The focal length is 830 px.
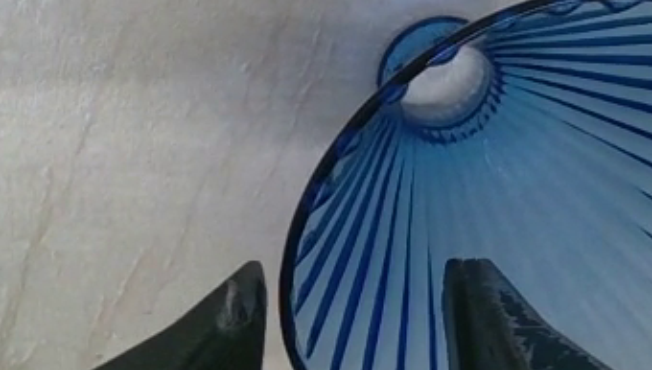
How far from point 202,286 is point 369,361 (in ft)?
0.269

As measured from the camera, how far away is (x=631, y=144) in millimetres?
167

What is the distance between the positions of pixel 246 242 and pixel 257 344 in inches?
3.73

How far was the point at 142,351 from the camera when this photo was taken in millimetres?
108

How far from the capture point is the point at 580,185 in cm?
17.8

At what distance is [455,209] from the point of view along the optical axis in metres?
0.188

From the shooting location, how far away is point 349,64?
0.195 meters

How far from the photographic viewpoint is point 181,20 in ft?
0.602

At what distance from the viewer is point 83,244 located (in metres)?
0.210

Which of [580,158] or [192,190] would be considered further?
[192,190]

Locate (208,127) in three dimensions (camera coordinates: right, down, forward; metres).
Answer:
(-0.027, -0.014, 0.198)

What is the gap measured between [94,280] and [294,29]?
0.083 meters

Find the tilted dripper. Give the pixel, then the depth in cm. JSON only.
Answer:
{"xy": [589, 188], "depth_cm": 17.7}

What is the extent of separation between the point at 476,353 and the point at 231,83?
0.332 feet

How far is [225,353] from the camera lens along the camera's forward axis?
10.6cm

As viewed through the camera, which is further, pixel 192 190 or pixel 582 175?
pixel 192 190

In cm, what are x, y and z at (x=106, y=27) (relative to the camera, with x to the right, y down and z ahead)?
(-4.7, -3.4, 18.2)
